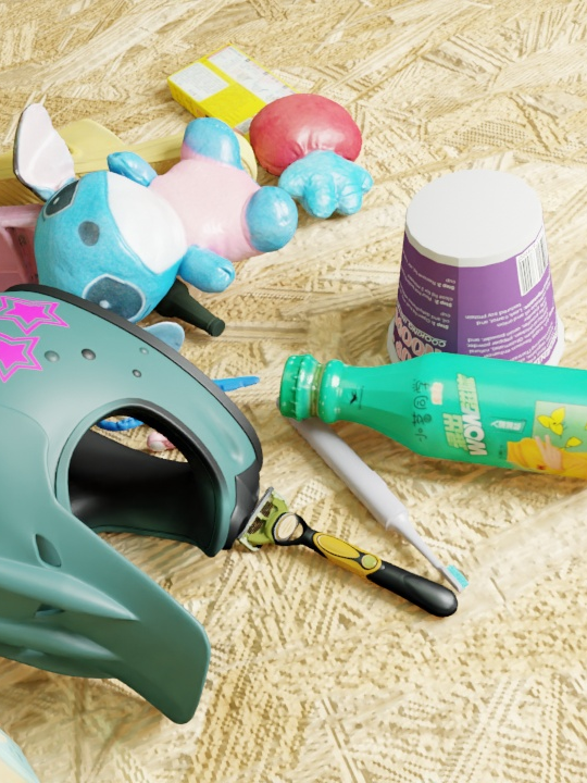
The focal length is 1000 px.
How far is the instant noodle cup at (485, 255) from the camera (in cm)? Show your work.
Edge pixels: (476, 169), (476, 356)
Real span: about 12.6 cm
Apparent span = 356 - 169 = 187 px
Depth = focal length * real span / apparent span = 1000 * 12.6 / 187 = 67.4 cm
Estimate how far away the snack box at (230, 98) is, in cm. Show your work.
Edge pixels: (167, 78), (249, 139)
Real span: about 9.5 cm
Apparent span = sqrt((249 - 167)^2 + (139 - 78)^2) = 102 px
Depth = focal length * real span / apparent span = 1000 * 9.5 / 102 = 93.1 cm
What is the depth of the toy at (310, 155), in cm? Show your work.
Edge pixels: (313, 93), (314, 216)
Real span: about 10.3 cm
Apparent span = sqrt((314 - 313)^2 + (216 - 93)^2) = 123 px
Depth = focal length * real span / apparent span = 1000 * 10.3 / 123 = 83.7 cm
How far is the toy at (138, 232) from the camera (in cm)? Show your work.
Edge pixels: (36, 220), (298, 218)
Real span: about 19.7 cm
Apparent span = sqrt((298 - 36)^2 + (220 - 218)^2) = 262 px
Depth = focal length * real span / apparent span = 1000 * 19.7 / 262 = 75.2 cm
